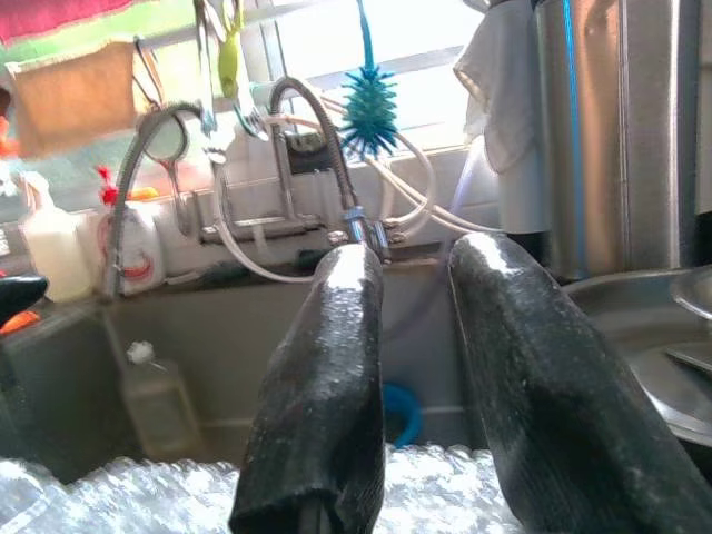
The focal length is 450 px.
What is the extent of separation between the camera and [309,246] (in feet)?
2.040

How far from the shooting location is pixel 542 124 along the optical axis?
356mm

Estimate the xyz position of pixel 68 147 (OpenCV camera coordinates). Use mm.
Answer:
(-436, -174, 673)

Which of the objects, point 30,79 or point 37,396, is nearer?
point 37,396

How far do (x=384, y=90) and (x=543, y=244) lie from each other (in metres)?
0.207

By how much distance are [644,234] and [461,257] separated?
0.305 m

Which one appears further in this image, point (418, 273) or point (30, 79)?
point (30, 79)

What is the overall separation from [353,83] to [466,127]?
0.181m

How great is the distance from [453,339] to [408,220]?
0.682 feet

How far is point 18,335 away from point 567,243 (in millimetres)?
628

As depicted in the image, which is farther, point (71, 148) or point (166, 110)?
point (71, 148)

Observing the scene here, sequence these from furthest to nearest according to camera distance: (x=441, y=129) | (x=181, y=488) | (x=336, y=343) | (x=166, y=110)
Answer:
(x=441, y=129) > (x=166, y=110) > (x=181, y=488) > (x=336, y=343)

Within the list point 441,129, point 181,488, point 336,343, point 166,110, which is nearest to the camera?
point 336,343

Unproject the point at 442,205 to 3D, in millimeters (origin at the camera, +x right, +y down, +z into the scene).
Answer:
(110, -71, 560)

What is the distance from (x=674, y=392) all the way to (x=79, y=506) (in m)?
0.264

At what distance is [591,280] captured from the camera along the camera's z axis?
0.289m

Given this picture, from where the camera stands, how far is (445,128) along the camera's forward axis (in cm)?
59.4

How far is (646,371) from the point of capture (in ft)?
0.731

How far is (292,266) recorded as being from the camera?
605mm

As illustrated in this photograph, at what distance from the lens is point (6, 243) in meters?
0.690

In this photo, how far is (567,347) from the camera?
0.190 ft

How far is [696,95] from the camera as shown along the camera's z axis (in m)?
0.306

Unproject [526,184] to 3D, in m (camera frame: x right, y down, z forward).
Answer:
(0.166, -0.075, 0.428)
